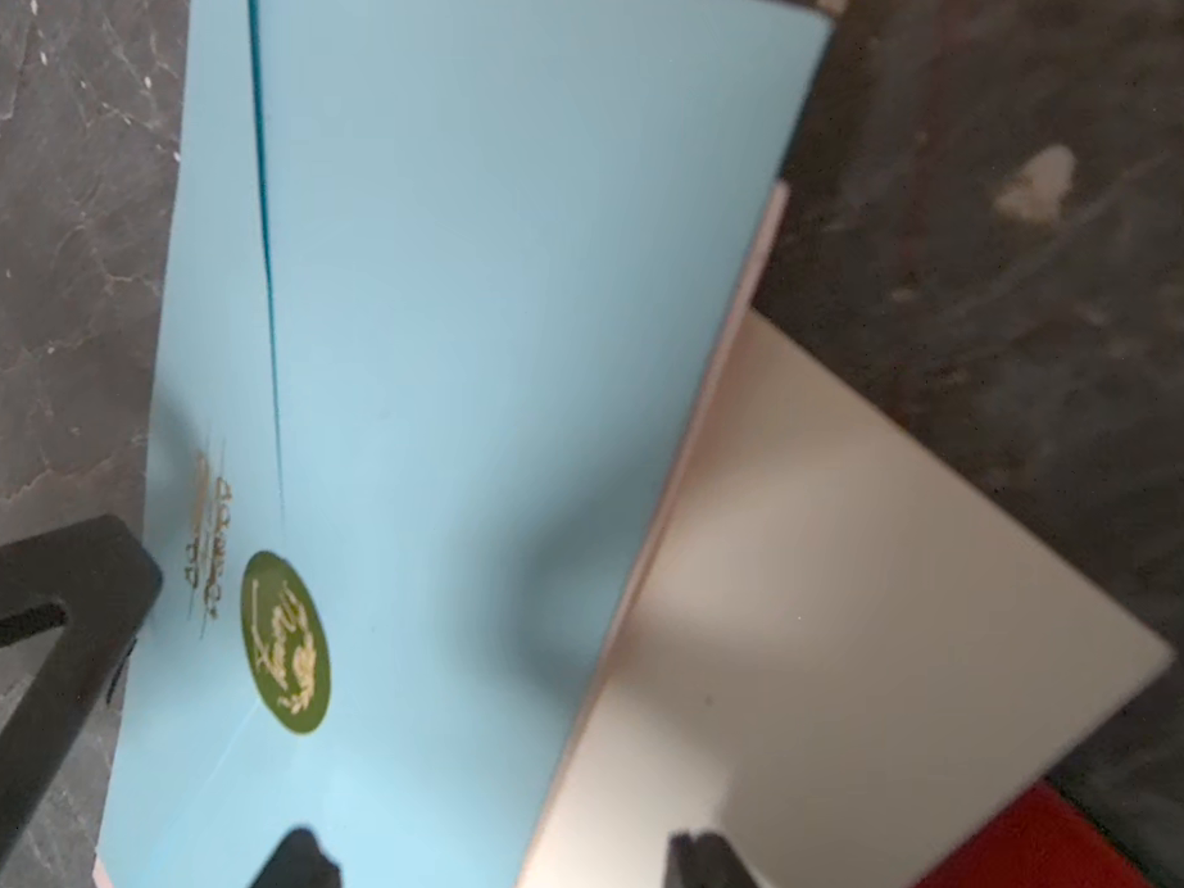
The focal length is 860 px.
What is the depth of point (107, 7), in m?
0.163
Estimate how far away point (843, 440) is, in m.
0.098
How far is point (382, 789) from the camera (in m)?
0.151
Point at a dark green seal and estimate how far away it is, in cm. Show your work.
Pixel: (280, 612)
Opposite edges: (259, 552), (308, 731)
Size in pixels = √((308 - 259)² + (731 - 552)²) = 186 px
Actual size ≈ 3.3 cm
Distance = focal length × actual size / size in pixels = 860 × 3.3 / 186 = 15.3 cm
